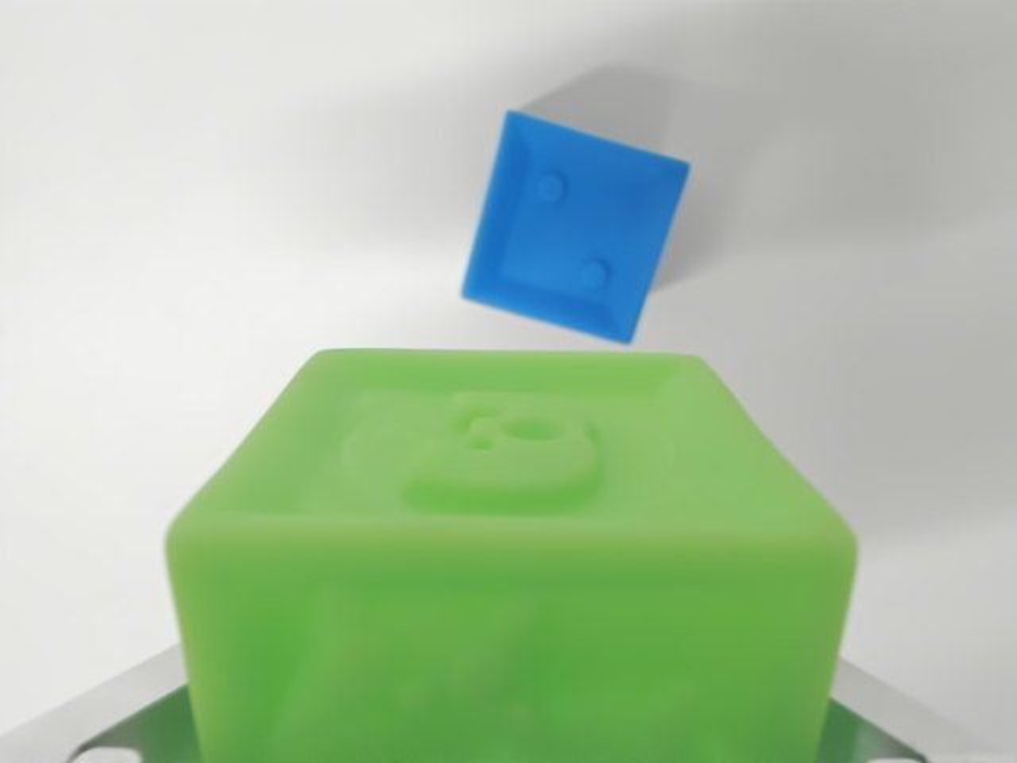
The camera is 286mm above the table.
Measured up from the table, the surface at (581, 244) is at 49mm.
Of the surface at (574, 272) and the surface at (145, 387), the surface at (574, 272) is higher.
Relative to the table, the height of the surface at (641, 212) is 50mm.
